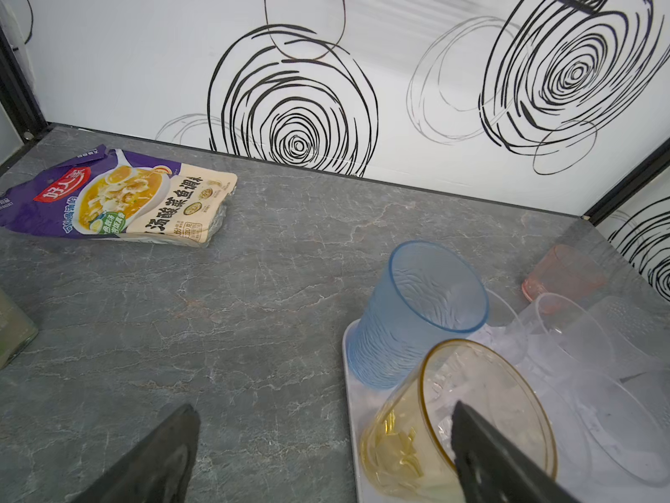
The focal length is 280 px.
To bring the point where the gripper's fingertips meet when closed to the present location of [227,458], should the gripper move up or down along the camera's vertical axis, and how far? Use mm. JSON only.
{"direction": "down", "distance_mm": 110}

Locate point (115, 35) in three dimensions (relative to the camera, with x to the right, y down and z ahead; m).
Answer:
(-0.326, -0.300, 0.408)

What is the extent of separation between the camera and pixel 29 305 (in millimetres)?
261

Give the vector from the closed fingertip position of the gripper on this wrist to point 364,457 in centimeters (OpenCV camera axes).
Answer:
(2.9, 11.7, 15.1)

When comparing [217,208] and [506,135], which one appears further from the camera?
[506,135]

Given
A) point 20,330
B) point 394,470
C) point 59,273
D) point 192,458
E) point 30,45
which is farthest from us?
point 30,45

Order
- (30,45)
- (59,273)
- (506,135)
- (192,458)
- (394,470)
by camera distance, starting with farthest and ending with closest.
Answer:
(506,135) → (30,45) → (59,273) → (394,470) → (192,458)

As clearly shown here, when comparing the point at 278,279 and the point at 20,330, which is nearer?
the point at 20,330

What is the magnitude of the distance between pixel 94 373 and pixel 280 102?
446 mm

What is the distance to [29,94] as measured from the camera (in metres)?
0.42

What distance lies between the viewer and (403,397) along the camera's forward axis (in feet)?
0.59

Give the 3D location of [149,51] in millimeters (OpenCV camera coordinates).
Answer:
(-286, -288, 426)

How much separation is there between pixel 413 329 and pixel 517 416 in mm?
78

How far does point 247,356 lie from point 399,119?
0.47m

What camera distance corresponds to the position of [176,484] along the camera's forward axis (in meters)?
0.08

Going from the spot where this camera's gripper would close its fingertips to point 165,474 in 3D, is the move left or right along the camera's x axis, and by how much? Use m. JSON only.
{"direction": "left", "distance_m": 0.043}

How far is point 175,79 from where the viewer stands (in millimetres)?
454

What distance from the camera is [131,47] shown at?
0.42m

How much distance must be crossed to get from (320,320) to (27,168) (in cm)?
43.3

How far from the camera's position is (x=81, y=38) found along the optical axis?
1.332 feet

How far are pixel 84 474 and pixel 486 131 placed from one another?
720 mm

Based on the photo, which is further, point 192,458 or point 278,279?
point 278,279

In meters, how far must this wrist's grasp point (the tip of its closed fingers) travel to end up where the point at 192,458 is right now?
0.04

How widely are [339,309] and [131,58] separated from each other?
0.48 m

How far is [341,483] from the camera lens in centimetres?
24.2

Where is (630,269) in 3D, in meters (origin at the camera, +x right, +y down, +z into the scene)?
(0.619, 0.035, 0.611)

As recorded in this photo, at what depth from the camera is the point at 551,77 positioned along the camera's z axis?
516mm
